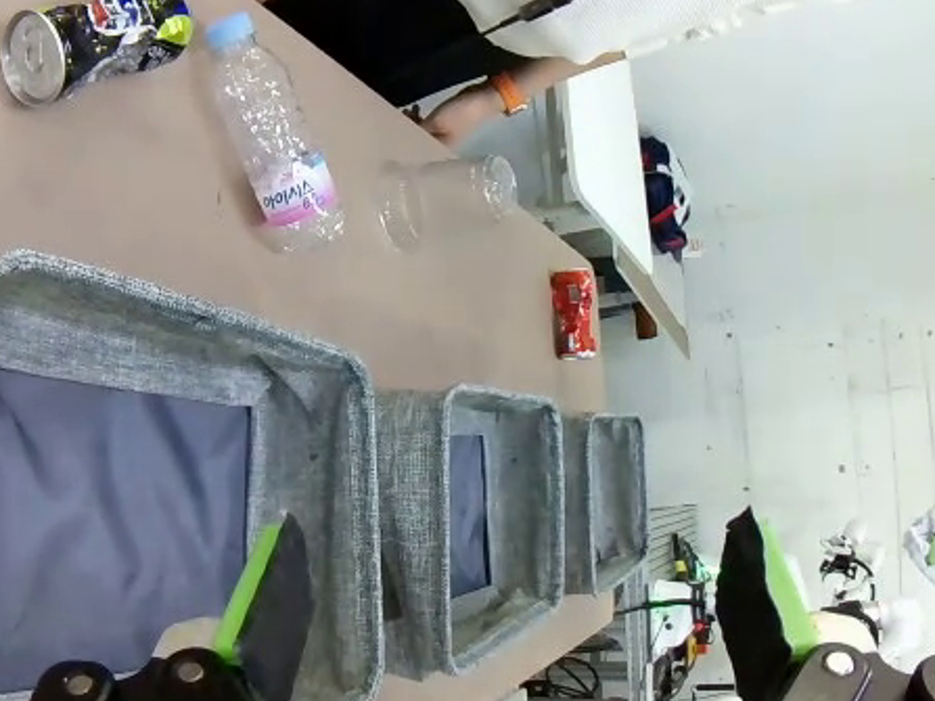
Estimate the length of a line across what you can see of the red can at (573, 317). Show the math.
Real size ≈ 12.5 cm
Endpoints: (572, 271), (575, 359)
Size in the image = √((575 - 572)² + (359 - 271)²) = 88 px
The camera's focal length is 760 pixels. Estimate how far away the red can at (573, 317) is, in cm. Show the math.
Depth = focal length × real size / size in the image = 760 × 12.5 / 88 = 108.0 cm
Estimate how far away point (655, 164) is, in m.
2.59
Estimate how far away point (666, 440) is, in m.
3.71
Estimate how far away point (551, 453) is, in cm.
78.5
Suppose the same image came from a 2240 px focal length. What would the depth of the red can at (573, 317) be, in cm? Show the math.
Depth = focal length × real size / size in the image = 2240 × 12.5 / 88 = 318.2 cm
